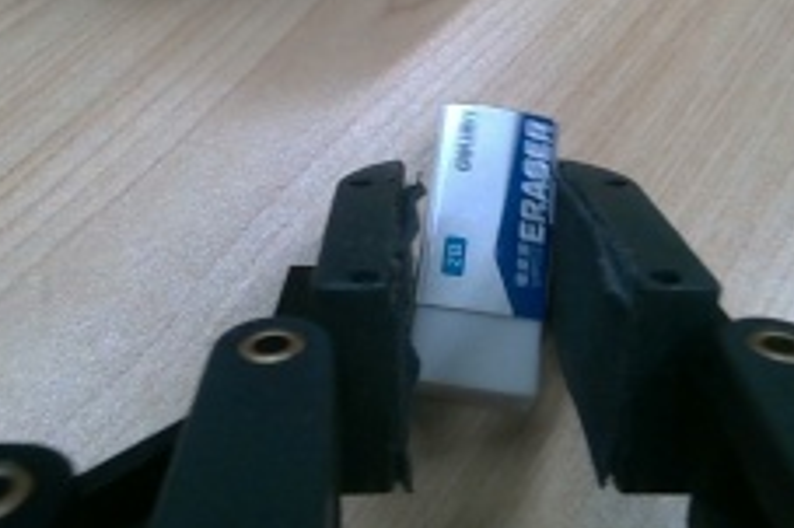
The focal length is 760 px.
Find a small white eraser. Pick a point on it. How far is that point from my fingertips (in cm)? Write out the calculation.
Where the fingertips would meet: at (470, 232), depth ≈ 11.4 cm
Small white eraser: at (491, 197), depth ≈ 9.5 cm
Ahead = object depth - fingertip depth = 9.5 - 11.4 = -1.9 cm
Right of the fingertips ≈ 0.1 cm
Down from the fingertips ≈ -0.6 cm
Straight-line distance = √(ahead² + right² + down²) = √((-1.9)² + 0.1² + (-0.6)²) = 2.0 cm
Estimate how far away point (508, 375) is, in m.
0.087
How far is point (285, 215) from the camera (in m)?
0.119
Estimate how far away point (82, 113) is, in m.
0.127
